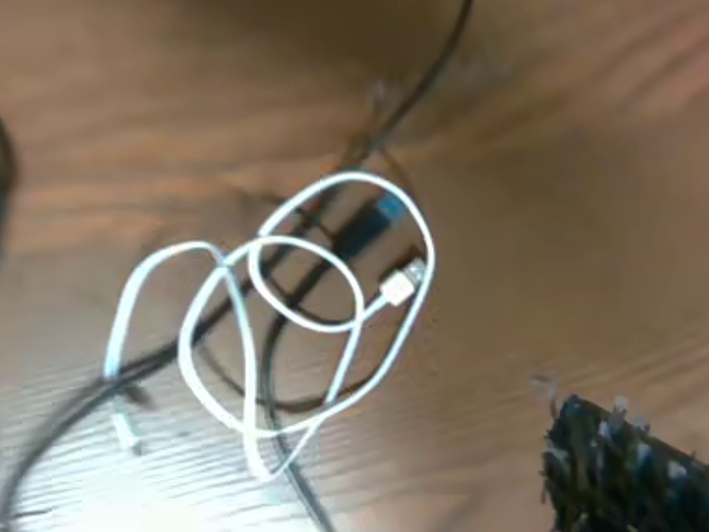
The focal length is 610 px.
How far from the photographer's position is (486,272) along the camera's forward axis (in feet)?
1.125

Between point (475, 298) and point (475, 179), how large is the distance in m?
0.064

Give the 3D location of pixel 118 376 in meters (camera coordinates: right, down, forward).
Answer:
(-0.118, 0.056, 0.289)

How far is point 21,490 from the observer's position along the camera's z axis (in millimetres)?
277

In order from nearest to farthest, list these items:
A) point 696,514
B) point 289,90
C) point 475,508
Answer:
point 696,514
point 289,90
point 475,508

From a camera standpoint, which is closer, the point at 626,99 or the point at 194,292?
the point at 194,292

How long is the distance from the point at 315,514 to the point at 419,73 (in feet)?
0.785

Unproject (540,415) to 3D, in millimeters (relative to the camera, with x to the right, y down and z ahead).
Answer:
(100, 82, 355)

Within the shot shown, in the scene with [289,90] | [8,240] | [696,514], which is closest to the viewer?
[696,514]

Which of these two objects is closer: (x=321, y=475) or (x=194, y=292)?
(x=194, y=292)

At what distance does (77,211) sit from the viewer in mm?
280

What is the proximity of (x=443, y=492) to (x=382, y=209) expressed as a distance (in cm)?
15.6

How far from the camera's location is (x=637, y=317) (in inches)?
14.56

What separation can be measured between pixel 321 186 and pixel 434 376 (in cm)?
11.8

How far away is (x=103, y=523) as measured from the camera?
28.9 cm

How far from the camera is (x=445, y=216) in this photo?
0.335 meters

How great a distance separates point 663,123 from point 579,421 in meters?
0.325

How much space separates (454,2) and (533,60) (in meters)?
0.054

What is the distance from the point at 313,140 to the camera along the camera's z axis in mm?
313

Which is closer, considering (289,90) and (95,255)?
(95,255)

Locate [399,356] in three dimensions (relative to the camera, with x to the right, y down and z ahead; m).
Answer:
(0.022, 0.048, 0.330)

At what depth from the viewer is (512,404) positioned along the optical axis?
1.148ft

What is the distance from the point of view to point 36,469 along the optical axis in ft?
0.916
